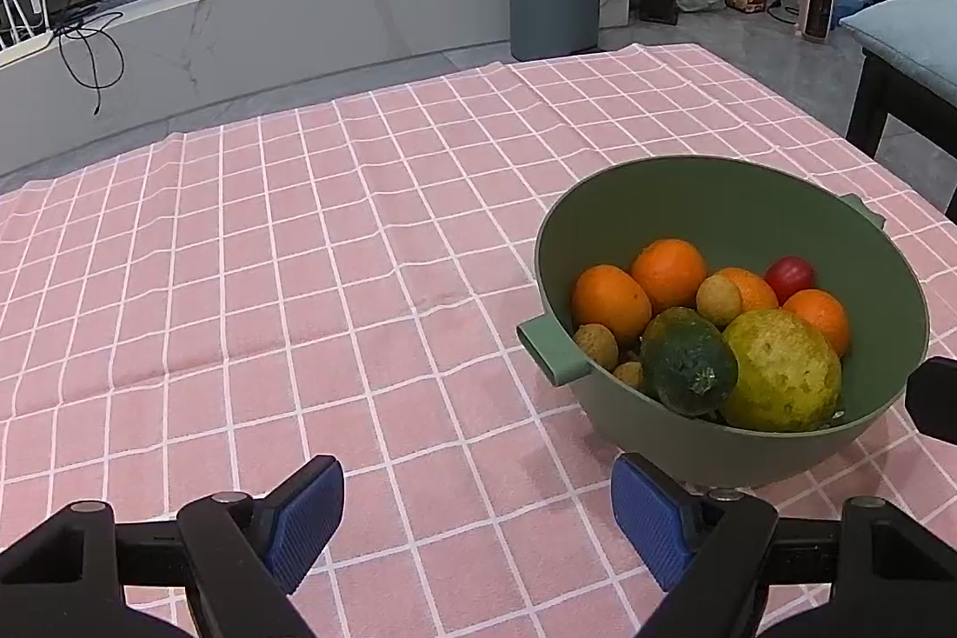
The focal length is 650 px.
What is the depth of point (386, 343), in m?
0.361
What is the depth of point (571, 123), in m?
0.545
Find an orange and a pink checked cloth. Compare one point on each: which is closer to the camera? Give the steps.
Orange: pixel (606, 299), depth ≈ 31.7 cm
Pink checked cloth: pixel (171, 322), depth ≈ 38.3 cm
Comparison: 31.7 < 38.3
Closer: orange
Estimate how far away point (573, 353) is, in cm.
24.3
